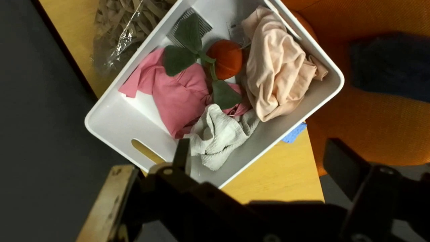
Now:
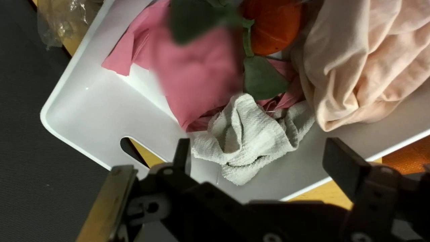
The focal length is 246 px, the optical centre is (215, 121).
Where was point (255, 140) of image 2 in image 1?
[222, 132]
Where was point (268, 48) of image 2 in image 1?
[225, 74]
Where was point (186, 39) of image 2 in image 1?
[175, 71]
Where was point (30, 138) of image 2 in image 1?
[59, 146]
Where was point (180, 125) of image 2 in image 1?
[170, 133]
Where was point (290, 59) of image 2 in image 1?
[241, 83]
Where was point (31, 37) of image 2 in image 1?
[63, 74]
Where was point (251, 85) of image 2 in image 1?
[217, 99]
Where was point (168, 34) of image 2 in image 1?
[163, 69]
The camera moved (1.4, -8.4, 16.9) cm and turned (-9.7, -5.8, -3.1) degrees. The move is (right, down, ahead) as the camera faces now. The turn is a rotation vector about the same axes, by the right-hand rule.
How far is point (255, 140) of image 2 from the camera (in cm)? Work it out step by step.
In image 1: (222, 132)
Lens distortion: small
Without the rotation = (222, 132) rotated by (9.7, 5.8, 3.1) degrees = (248, 91)
Disparity in y = 91 - 140 = -49 px
Pixels from centre = 91 - 121 = -30 px
Depth = (focal length * move down - pixels from centre * move ahead) / disparity = (246 * (-8.4) - (-30) * 16.9) / (-49) = (-2066.4 - (-507)) / (-49) = -1559.4 / (-49) = 31.8 cm
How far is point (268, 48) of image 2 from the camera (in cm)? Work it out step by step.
In image 1: (225, 74)
Lens distortion: small
Without the rotation = (225, 74) rotated by (9.7, 5.8, 3.1) degrees = (255, 30)
Disparity in y = 30 - 48 = -18 px
Pixels from centre = 30 - 121 = -91 px
Depth = (focal length * move down - pixels from centre * move ahead) / disparity = (246 * (-8.4) - (-91) * 16.9) / (-18) = (-2066.4 - (-1537.9)) / (-18) = -528.5 / (-18) = 29.4 cm
